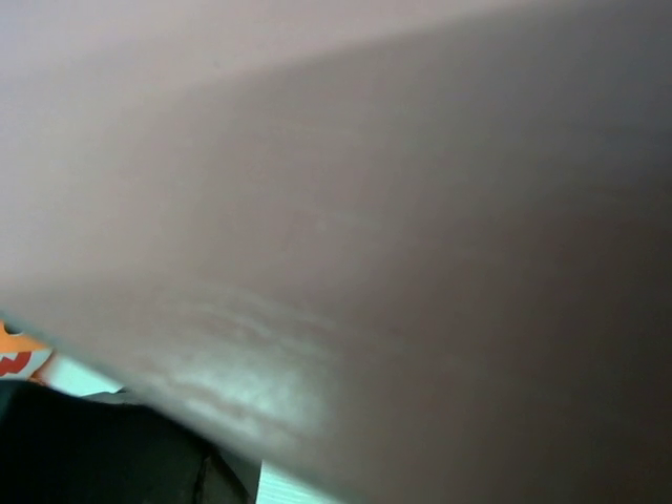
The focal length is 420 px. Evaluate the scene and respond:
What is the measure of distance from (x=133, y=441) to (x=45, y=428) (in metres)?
0.013

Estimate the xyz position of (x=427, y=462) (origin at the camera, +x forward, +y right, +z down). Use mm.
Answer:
(29, 6, 14)

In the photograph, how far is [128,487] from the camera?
0.139 ft

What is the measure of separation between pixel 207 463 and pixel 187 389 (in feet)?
0.087

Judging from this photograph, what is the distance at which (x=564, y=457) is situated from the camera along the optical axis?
30mm

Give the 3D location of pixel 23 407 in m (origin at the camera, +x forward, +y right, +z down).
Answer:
(0.033, -0.025, 0.012)

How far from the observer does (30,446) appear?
0.031 m

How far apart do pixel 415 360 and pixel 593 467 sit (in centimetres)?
1.5

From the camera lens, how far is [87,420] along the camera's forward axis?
3.5 cm

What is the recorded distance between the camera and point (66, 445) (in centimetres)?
3.3

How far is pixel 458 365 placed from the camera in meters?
0.030

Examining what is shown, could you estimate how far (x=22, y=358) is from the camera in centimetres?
45.9

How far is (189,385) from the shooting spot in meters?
0.037

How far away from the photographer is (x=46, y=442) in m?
0.031

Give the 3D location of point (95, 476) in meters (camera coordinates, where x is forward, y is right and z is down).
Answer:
(0.036, -0.022, 0.020)
